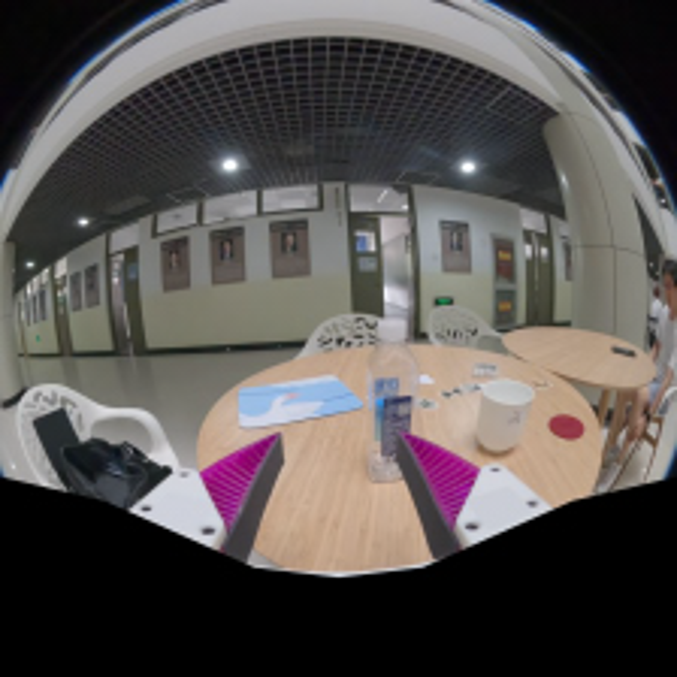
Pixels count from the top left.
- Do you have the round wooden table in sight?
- yep
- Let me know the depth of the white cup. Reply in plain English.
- Close to 31 cm.
